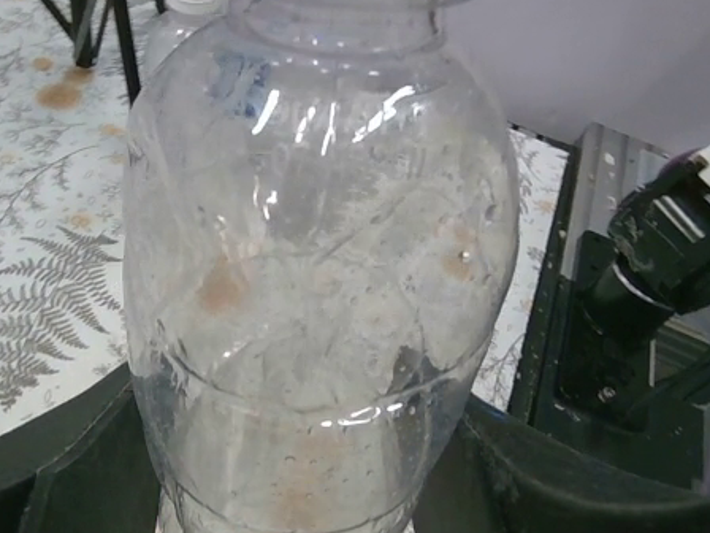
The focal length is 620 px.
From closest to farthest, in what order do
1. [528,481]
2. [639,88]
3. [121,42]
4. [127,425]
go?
[528,481]
[127,425]
[121,42]
[639,88]

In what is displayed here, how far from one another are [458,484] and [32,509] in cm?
5.9

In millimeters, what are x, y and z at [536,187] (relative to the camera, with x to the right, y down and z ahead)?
(181, -78, 648)

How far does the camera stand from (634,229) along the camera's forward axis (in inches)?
18.14

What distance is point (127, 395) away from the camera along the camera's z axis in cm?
10.5

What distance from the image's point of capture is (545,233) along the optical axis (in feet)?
1.99

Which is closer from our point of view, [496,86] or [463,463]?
[463,463]

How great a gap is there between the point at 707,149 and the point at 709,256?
0.229ft

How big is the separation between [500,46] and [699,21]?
188 millimetres

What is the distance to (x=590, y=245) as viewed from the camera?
60.0 centimetres

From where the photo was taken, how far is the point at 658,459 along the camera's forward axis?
1.541 ft

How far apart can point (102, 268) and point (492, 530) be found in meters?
0.43

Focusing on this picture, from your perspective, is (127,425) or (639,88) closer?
(127,425)

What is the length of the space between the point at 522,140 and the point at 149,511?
0.65 m

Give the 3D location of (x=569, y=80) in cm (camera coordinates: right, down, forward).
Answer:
(23.5, -20.5, 71.6)

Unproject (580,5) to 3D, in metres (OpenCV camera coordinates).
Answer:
(0.227, -0.264, 0.661)

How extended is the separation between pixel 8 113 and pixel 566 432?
53.6 centimetres

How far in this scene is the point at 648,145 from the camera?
74.3 cm

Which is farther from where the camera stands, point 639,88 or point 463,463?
point 639,88

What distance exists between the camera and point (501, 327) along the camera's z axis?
0.51 meters

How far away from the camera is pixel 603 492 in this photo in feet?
0.23

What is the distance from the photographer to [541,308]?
1.773 ft

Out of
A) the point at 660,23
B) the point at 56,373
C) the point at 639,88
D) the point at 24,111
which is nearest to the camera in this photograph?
the point at 56,373
